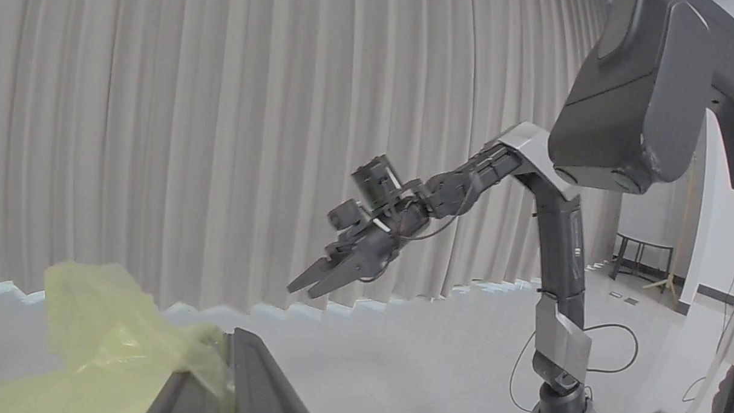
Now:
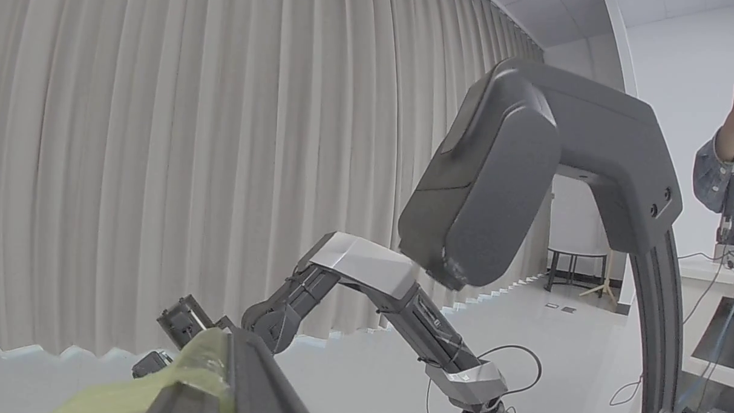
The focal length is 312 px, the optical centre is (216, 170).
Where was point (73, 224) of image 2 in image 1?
[142, 178]
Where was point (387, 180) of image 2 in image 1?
[463, 144]
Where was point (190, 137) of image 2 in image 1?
[261, 91]
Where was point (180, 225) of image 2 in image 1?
[249, 180]
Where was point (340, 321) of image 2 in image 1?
[400, 286]
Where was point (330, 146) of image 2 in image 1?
[406, 104]
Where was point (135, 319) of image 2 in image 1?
[201, 274]
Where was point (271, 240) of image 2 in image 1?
[342, 200]
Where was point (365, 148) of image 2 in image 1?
[442, 107]
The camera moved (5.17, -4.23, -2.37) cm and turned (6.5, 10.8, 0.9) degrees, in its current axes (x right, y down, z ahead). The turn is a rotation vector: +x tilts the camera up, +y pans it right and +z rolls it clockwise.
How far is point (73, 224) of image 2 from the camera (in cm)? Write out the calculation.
Same point in image 1: (142, 178)
Lens distortion: too large to triangulate
Depth by eye ≈ 119.3 cm
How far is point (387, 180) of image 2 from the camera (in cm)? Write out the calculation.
Same point in image 1: (463, 144)
Lens distortion: too large to triangulate
Depth by eye ≈ 161.7 cm
